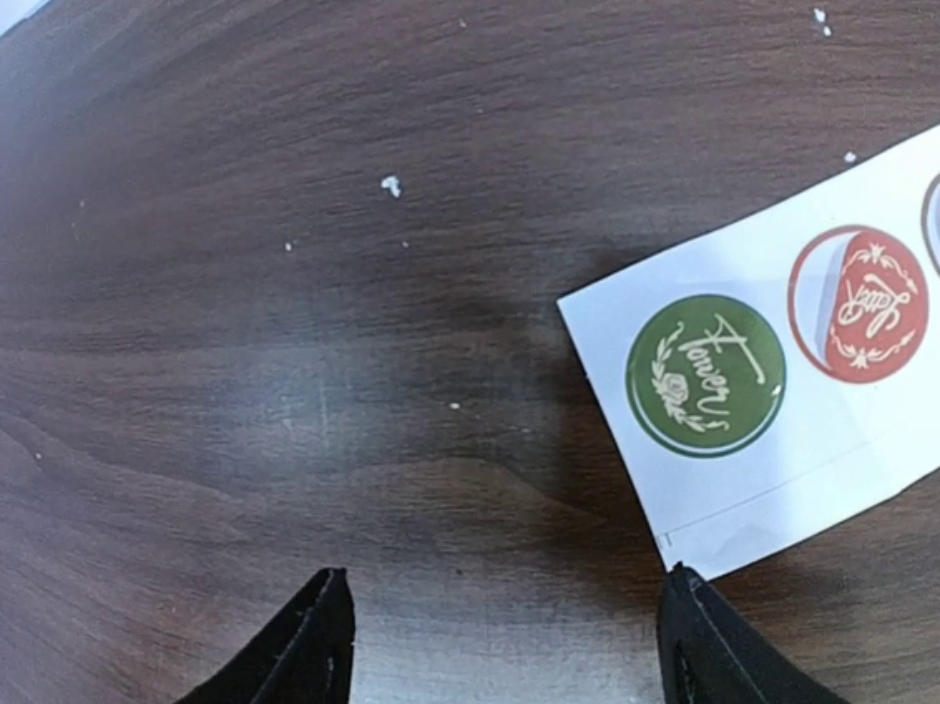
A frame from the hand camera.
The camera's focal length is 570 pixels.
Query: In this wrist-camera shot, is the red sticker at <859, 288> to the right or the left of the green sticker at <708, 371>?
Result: right
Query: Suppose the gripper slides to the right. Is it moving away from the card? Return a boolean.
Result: false
